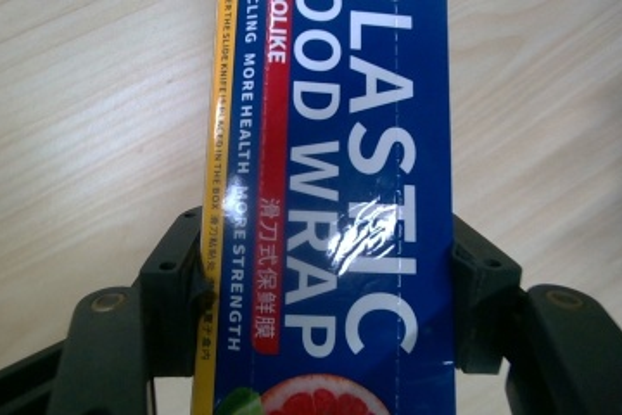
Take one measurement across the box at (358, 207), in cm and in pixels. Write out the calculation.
Physical size ≈ 5.6 cm
Edge pixels: (204, 207), (450, 207)
Size in pixels = 450 - 204 = 246 px
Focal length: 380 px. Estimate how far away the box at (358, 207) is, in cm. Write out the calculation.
Distance from the camera = focal length × physical size / size in pixels = 380 × 5.6 / 246 = 8.7 cm
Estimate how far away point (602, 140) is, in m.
0.25
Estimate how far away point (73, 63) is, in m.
0.17
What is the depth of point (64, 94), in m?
0.17
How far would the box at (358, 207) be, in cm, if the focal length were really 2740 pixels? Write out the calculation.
Distance from the camera = focal length × physical size / size in pixels = 2740 × 5.6 / 246 = 62.4 cm
